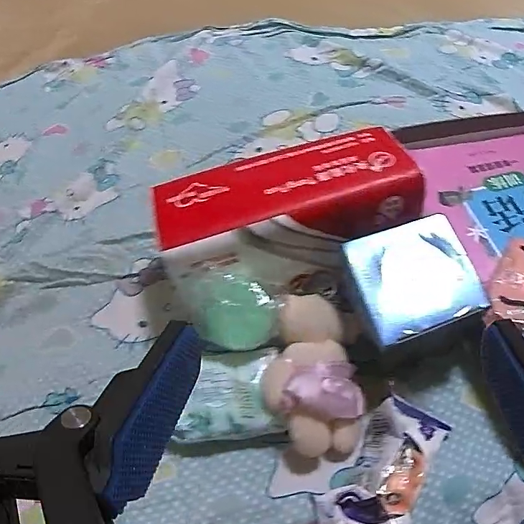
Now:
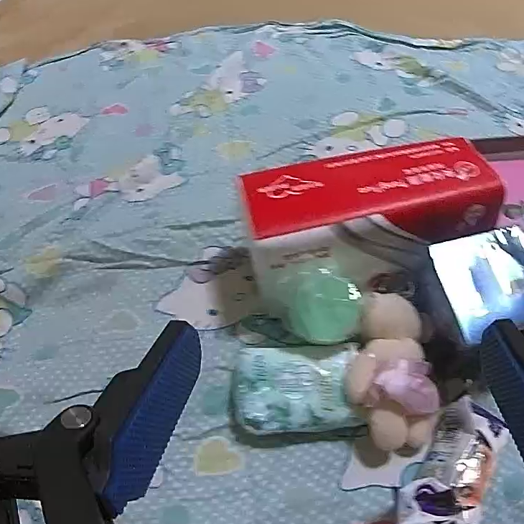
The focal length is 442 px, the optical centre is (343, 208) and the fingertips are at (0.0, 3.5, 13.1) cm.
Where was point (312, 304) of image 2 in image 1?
[221, 311]
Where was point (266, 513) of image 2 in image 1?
[196, 521]
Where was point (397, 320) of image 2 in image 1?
[314, 322]
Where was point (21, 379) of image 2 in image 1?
out of view
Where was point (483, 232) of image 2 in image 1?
[405, 224]
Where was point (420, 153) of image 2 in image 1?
[334, 147]
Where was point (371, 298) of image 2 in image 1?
[284, 302]
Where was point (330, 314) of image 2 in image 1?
[241, 320]
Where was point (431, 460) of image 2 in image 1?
[358, 466]
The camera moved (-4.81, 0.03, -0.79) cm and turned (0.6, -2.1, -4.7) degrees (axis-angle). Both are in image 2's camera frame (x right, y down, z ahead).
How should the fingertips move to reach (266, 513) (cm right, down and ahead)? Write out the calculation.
Same point in image 1: (196, 521)
Lens distortion: too large to triangulate
Depth by eye ≈ 20.8 cm
Right of the camera ≈ -4.5 cm
Down from the camera ≈ 17.6 cm
From the fingertips = (right, down, depth) − fingertips = (-4.5, 17.6, 20.8) − (0.0, 3.5, 13.1) = (-4.5, 14.1, 7.7) cm
Would the fingertips close on that exact spot? no
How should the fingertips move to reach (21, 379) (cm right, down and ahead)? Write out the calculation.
Same point in image 1: out of view, so can't triangulate
Depth by eye ≈ 23.0 cm
Right of the camera ≈ -22.5 cm
Down from the camera ≈ 11.9 cm
From the fingertips = (right, down, depth) − fingertips = (-22.5, 11.9, 23.0) − (0.0, 3.5, 13.1) = (-22.5, 8.4, 9.9) cm
Would the fingertips close on that exact spot? no
